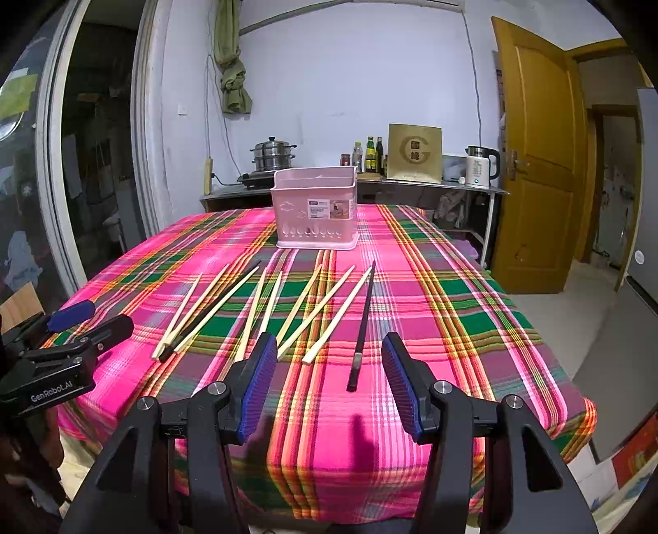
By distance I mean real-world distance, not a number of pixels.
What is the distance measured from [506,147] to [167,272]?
5.585ft

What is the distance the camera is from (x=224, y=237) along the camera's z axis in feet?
1.760

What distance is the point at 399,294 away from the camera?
299 millimetres

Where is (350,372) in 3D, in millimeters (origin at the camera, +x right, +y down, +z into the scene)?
(19, 80, 199)

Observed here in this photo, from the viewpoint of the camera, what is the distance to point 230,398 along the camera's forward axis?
71 millimetres

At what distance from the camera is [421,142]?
110.5cm

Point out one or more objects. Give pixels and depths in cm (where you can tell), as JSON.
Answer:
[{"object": "wooden chopsticks", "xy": [316, 311], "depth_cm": 27.4}, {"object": "yellow door", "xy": [539, 156]}, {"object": "black chopstick", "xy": [362, 332], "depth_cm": 24.4}]

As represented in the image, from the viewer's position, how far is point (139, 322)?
259 mm

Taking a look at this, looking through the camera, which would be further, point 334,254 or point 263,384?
point 334,254

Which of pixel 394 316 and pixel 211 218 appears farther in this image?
pixel 211 218

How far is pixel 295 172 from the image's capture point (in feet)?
1.570

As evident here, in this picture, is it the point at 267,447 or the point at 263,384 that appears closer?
the point at 263,384

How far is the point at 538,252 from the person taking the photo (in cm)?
128.9

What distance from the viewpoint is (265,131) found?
1604 millimetres

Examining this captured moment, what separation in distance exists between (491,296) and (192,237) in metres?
0.628

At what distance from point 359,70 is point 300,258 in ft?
5.488

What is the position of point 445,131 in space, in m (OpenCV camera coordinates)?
(0.818, -1.000, 1.405)

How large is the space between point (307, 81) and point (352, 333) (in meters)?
1.840
